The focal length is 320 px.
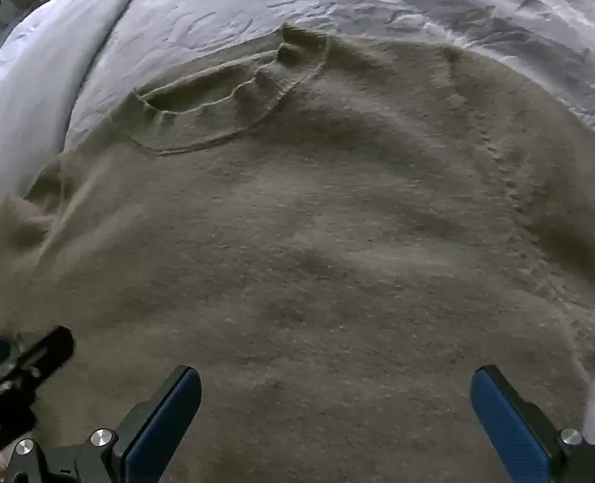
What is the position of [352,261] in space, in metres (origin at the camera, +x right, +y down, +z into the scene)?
(0.027, 0.010, 0.154)

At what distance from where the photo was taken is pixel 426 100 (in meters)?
0.161

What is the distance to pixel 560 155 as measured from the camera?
0.132m

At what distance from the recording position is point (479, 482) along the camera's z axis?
0.104 metres

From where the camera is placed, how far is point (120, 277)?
0.191m

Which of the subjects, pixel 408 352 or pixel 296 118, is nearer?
pixel 408 352

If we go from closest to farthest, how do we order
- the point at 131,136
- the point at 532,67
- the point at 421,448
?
the point at 421,448, the point at 532,67, the point at 131,136

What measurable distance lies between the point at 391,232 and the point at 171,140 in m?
0.164

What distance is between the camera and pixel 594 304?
113mm

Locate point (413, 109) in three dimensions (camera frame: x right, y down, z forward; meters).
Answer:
(0.064, -0.077, 0.163)

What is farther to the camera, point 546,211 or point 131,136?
point 131,136

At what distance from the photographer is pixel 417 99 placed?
0.534 ft

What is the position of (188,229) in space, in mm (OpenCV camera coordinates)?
(-66, -8, 187)

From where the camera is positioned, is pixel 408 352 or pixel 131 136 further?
pixel 131 136

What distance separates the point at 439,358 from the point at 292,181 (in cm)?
12.0

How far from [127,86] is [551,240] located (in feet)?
1.142

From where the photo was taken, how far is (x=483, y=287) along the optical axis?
13.4 cm

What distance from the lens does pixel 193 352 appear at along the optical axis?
163 mm

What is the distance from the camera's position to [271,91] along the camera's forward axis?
186mm

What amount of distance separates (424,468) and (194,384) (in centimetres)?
11.4

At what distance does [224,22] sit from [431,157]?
0.211 m

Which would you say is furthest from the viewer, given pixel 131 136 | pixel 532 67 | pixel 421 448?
pixel 131 136

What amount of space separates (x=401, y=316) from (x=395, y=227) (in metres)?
0.044
